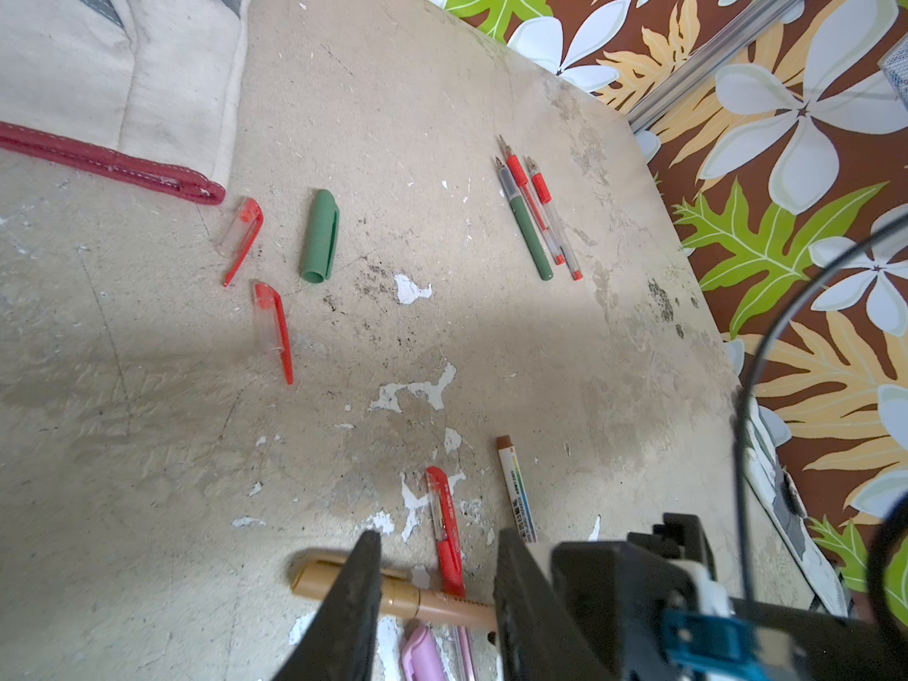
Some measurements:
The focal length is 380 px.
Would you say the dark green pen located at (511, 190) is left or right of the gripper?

Should be right.

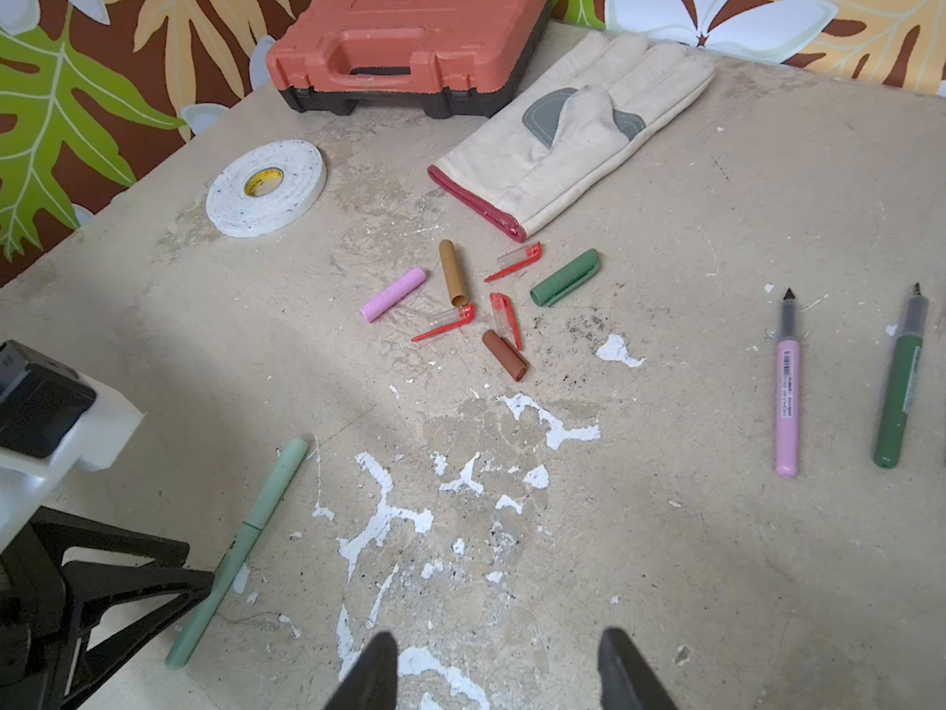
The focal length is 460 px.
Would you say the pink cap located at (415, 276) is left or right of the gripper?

Should be left.

